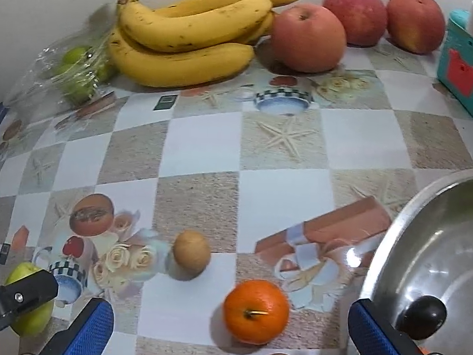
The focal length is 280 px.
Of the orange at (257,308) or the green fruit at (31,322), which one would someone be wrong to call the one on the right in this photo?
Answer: the green fruit
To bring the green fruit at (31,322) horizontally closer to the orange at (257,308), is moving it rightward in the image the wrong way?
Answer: no
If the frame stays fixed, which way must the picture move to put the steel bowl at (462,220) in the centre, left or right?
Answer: left
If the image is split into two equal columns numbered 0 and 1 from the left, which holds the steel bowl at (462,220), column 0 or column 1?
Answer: column 1
